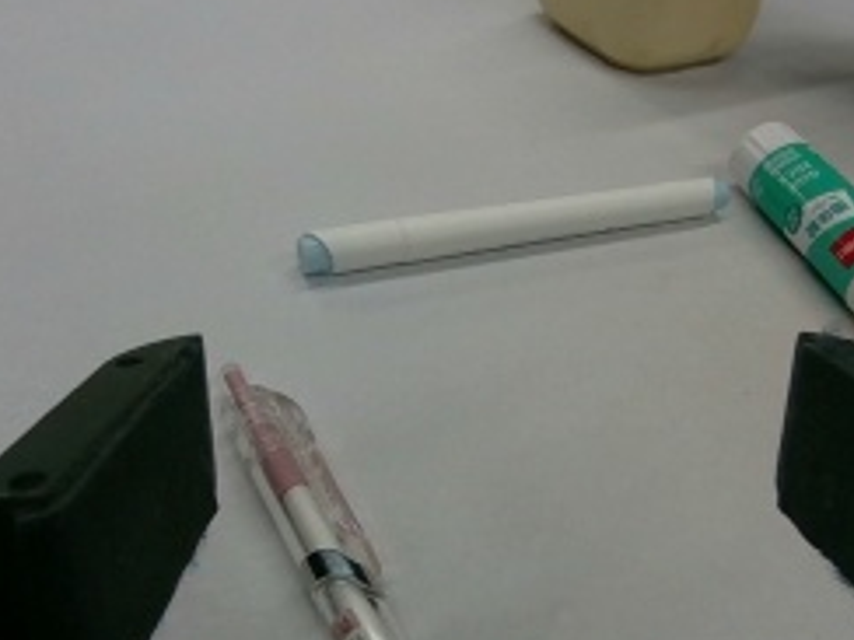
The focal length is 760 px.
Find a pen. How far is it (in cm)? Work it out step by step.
Pixel: (309, 512)
Edge pixels: (308, 569), (362, 543)
Size in the image = sqrt((362 - 308)^2 + (569 - 543)^2) = 60 px
True size ≈ 1.1 cm
Distance = focal length * true size / size in the image = 760 * 1.1 / 60 = 13.9 cm
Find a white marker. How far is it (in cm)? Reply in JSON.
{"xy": [341, 250], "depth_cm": 20.8}
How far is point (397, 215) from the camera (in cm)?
23.9
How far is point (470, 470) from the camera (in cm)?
17.1
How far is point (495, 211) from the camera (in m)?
0.226
